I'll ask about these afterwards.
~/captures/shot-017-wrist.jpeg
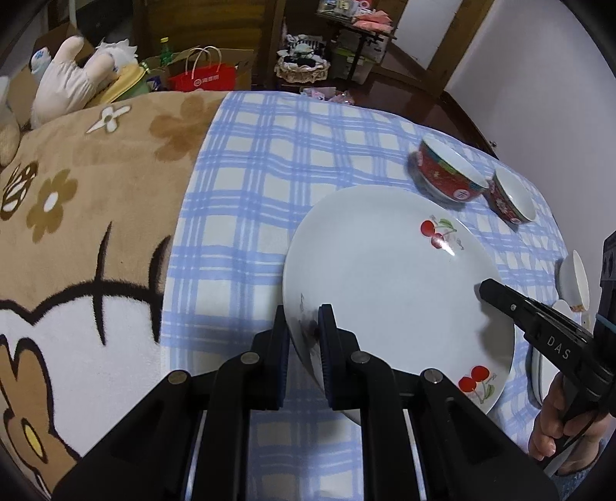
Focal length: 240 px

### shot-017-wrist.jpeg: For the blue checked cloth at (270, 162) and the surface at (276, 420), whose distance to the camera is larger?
It would be the blue checked cloth at (270, 162).

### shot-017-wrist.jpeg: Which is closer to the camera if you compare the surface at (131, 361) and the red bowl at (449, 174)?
Should be the surface at (131, 361).

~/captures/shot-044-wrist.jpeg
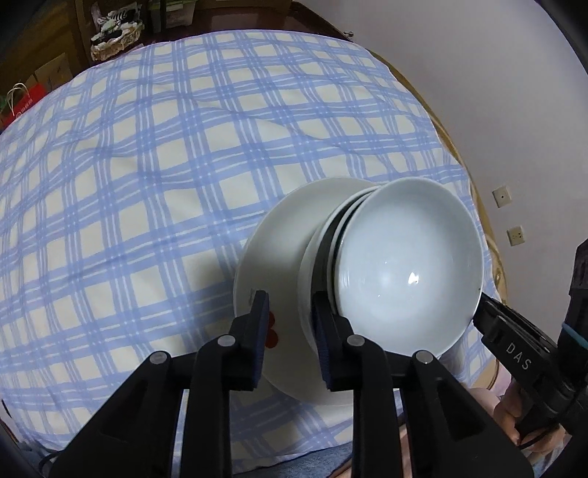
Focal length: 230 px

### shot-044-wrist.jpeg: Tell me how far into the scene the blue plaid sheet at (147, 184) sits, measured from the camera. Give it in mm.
Roughly 166 mm from the viewpoint.

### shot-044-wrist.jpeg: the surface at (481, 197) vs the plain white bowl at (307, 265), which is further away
The surface at (481, 197) is the more distant one.

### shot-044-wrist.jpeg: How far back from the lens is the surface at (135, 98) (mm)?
Maybe 183 mm.

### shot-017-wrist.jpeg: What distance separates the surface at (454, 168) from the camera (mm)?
Its depth is about 218 mm.

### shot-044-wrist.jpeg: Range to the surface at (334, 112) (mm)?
Around 243 mm.

